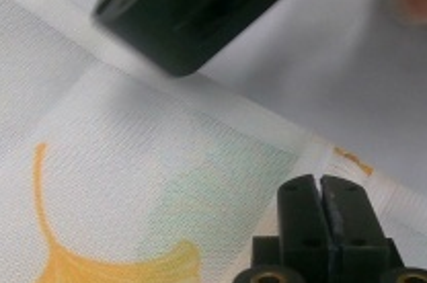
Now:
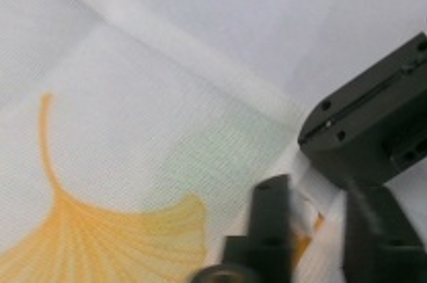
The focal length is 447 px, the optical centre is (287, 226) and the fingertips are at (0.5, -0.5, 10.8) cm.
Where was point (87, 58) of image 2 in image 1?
[80, 102]
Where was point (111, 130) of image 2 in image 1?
[105, 177]
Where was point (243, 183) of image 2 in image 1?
[238, 223]
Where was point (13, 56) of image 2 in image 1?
[7, 107]
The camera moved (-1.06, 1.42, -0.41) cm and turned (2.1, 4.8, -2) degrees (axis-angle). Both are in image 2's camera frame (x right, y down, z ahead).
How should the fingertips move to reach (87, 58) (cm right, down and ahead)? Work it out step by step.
Same point in image 1: (80, 102)
Lens distortion: small
Without the rotation = (80, 102) rotated by (-2.1, -4.8, 2) degrees = (39, 107)
Shift in y = 107 - 58 = 49 px
Pixels from centre = 107 - 226 = -119 px
Depth = (focal length * move down - pixels from centre * move ahead) / shift = (447 * 1.42 - (-119) * (-0.41)) / 49 = (634.74 - 48.79) / 49 = 585.95 / 49 = 12.0 cm
Right of the camera = (x - centre x) * depth / focal length = (87 - 287) * 12.0 / 447 = -5.4 cm
Down from the camera = (y - centre y) * depth / focal length = (58 - 226) * 12.0 / 447 = -4.5 cm
Offset = (right, down, depth) - fingertips = (-5.4, -4.5, 12.0) - (0.5, -0.5, 10.8) = (-5.9, -4.0, 1.2) cm
If I closed now, would that point be between the fingertips? no
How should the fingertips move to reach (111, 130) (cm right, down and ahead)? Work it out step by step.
Same point in image 1: (105, 177)
Lens distortion: small
Without the rotation = (105, 177) rotated by (-2.1, -4.8, 2) degrees = (62, 185)
Shift in y = 185 - 130 = 55 px
Pixels from centre = 185 - 226 = -41 px
Depth = (focal length * move down - pixels from centre * move ahead) / shift = (447 * 1.42 - (-41) * (-0.41)) / 55 = (634.74 - 16.81) / 55 = 617.93 / 55 = 11.2 cm
Right of the camera = (x - centre x) * depth / focal length = (111 - 287) * 11.2 / 447 = -4.4 cm
Down from the camera = (y - centre y) * depth / focal length = (130 - 226) * 11.2 / 447 = -2.4 cm
Offset = (right, down, depth) - fingertips = (-4.4, -2.4, 11.2) - (0.5, -0.5, 10.8) = (-4.9, -1.9, 0.4) cm
If I closed now, would that point be between the fingertips? maybe
